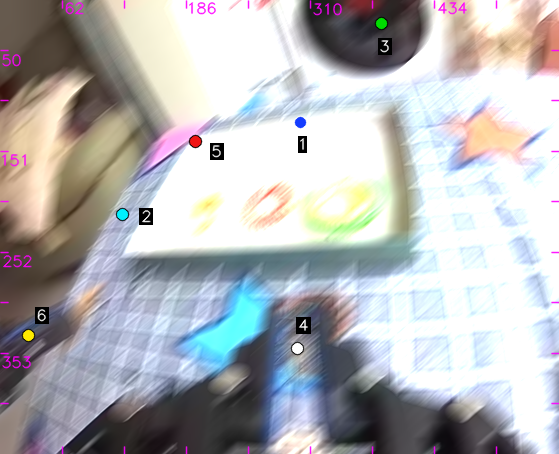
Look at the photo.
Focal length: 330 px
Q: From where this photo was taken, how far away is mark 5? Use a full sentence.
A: In camera coordinates, mark 5 has a depth of 45.7 centimeters.
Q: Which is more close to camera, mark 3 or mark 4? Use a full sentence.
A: Of the two, mark 3 and mark 4, the one nearest the camera is mark 4.
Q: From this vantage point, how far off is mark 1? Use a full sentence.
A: The range from the camera to mark 1 is 40.4 centimeters.
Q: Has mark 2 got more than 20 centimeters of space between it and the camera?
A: Yes.
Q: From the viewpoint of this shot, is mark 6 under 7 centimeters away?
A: No.
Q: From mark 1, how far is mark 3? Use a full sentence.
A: Mark 1 and mark 3 sit about 94.2 centimeters from each other.
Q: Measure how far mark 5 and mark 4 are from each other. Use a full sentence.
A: The real-world distance between mark 5 and mark 4 is approximately 39.9 centimeters.
